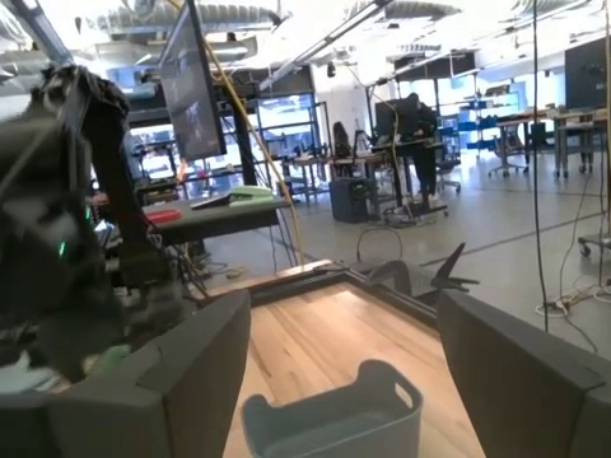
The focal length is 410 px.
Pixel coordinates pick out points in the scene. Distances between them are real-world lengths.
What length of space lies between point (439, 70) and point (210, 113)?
4.799 meters

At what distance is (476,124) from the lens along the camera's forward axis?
16.135ft

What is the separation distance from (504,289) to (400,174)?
2.323m

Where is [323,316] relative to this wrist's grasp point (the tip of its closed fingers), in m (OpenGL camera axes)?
(0.020, -0.130, -0.596)

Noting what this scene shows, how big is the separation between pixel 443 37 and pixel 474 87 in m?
0.726

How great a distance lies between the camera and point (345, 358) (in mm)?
560

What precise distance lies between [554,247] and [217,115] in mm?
3193

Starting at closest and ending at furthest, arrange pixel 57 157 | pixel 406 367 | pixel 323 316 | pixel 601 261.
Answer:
pixel 57 157, pixel 406 367, pixel 323 316, pixel 601 261

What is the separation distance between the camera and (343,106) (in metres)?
5.249

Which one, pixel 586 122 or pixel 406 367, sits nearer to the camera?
pixel 406 367

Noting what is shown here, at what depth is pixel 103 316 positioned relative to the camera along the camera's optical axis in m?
0.348

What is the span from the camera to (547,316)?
2.265 meters

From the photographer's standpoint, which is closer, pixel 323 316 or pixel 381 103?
pixel 323 316

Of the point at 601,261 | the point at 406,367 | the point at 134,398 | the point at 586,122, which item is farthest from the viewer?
the point at 586,122

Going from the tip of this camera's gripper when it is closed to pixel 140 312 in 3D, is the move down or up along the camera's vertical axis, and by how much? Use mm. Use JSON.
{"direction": "down", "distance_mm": 62}

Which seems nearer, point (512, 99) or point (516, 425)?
point (516, 425)

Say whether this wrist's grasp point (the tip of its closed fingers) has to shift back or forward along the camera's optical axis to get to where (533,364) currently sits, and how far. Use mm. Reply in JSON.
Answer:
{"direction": "back", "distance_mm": 41}

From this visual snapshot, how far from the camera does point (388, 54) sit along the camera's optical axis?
5115 millimetres

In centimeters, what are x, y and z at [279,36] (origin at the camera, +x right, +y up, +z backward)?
(-31.2, 232.5, -497.3)

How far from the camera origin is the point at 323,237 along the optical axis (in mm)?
4230

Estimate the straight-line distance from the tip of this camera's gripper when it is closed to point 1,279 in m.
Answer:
0.294

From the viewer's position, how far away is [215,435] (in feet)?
0.255

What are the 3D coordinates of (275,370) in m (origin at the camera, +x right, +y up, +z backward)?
(-0.040, -0.192, -0.557)

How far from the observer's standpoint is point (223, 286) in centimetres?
91.2

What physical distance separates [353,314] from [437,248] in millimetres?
3014

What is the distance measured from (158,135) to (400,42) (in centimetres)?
314.8

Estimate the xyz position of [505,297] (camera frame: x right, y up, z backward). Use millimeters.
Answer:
(1266, -430, -2568)
